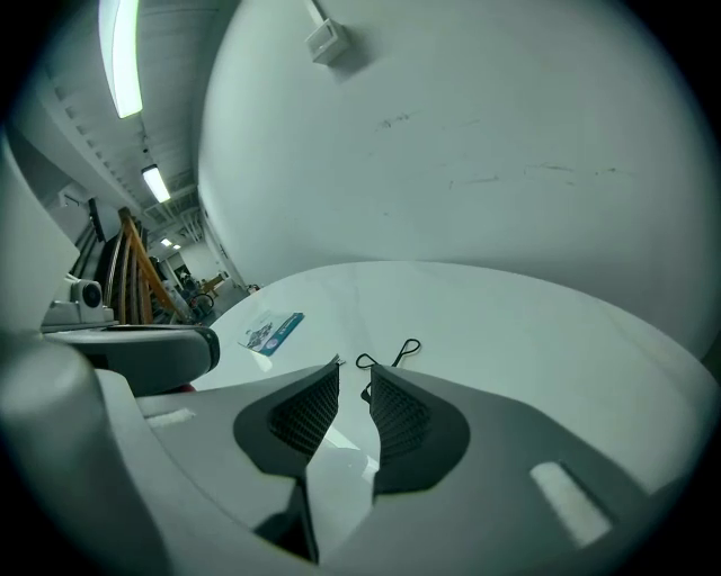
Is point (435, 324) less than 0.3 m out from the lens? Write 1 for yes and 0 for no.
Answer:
1
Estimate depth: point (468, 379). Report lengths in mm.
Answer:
About 143 mm
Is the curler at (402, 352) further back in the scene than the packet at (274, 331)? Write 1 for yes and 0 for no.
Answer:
0
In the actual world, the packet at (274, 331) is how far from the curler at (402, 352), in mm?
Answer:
About 257 mm
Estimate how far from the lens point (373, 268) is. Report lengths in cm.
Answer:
About 44.6 cm
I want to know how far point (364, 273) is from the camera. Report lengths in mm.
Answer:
About 433 mm
